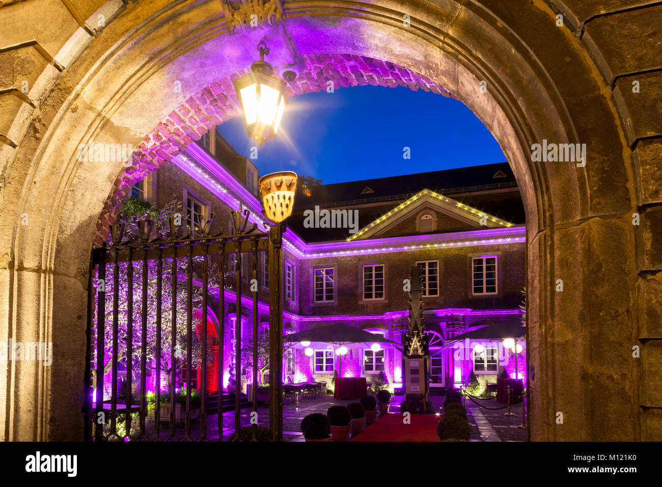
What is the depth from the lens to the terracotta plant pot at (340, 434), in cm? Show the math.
Edges: (330, 433), (350, 433)
True size across the view: about 33.8 cm
Size in pixels = 350 - 330 = 20 px
Focal length: about 500 px
Distance = focal length * true size / size in pixels = 500 * 33.8 / 20 = 845.0 cm
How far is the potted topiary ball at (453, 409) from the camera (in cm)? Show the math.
Edges: (443, 408), (466, 411)
True size across the view: about 36.8 cm
Size in pixels = sqrt((466 - 443)^2 + (411 - 408)^2) = 23 px
Distance = focal length * true size / size in pixels = 500 * 36.8 / 23 = 800.0 cm
